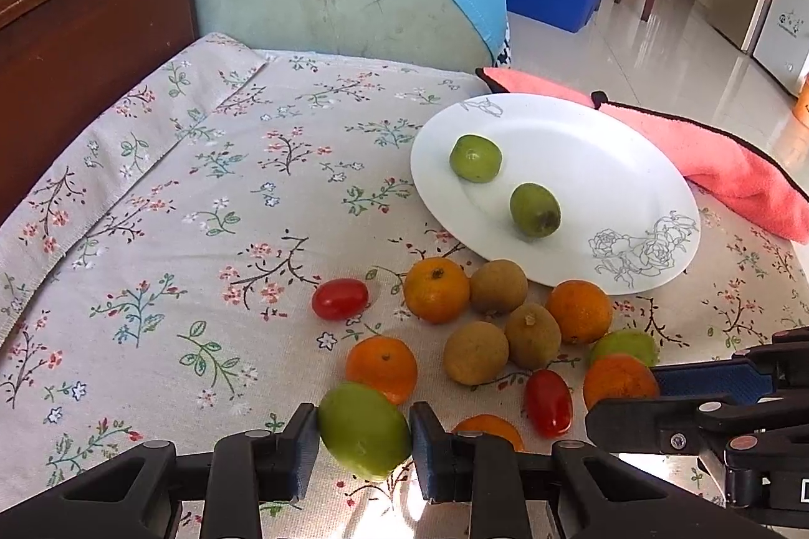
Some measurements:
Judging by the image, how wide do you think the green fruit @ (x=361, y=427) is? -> 32 millimeters
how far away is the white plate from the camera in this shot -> 261 millimeters
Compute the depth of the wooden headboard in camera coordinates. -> 212 millimeters
